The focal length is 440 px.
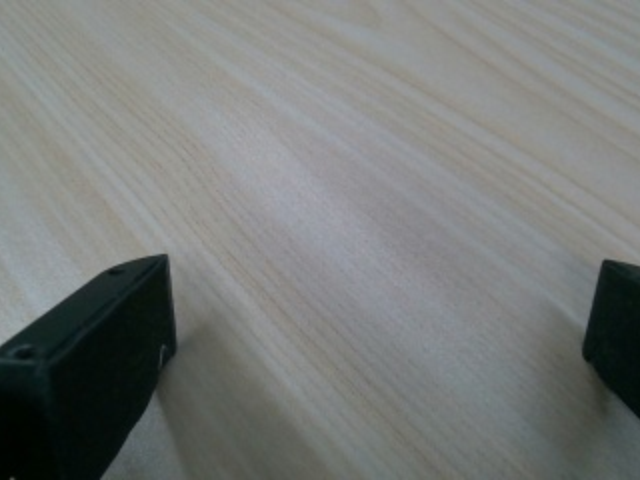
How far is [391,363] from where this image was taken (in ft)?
0.310

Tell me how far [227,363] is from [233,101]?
7.8 centimetres

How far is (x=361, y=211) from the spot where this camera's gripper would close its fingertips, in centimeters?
1.4

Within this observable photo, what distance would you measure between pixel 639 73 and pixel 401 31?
0.251ft

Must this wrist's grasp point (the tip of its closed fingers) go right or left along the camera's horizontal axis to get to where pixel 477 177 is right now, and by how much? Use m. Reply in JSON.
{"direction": "right", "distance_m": 0.030}

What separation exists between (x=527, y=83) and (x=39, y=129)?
148 millimetres

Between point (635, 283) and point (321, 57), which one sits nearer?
point (635, 283)

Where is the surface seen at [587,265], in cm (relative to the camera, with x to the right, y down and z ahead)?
(6.5, 0.6, 10.4)

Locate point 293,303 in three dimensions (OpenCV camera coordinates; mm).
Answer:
(-6, 15, 102)

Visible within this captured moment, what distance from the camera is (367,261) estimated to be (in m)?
0.106

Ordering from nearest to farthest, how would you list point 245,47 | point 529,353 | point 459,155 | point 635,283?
point 635,283 < point 529,353 < point 459,155 < point 245,47

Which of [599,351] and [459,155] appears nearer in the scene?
[599,351]

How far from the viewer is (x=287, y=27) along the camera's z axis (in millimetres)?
147

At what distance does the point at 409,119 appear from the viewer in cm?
12.7

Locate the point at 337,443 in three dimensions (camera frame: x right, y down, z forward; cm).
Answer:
(0.4, 4.1, 8.8)

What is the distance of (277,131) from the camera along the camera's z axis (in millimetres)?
126

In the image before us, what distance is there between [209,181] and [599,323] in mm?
97

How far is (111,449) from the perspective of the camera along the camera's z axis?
0.063 metres

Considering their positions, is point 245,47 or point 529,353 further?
point 245,47

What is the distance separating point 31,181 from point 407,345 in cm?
10.9

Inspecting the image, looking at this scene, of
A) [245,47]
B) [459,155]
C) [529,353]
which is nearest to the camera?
[529,353]

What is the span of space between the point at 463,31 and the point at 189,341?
0.129 metres

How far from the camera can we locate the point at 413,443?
0.087 metres

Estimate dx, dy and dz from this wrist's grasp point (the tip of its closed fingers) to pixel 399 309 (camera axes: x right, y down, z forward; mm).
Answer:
(5, 10, -12)

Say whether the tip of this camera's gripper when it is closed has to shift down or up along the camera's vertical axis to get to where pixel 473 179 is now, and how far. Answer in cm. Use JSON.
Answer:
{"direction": "up", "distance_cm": 2.3}

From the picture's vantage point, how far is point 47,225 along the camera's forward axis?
0.376 feet

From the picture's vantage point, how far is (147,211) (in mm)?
115
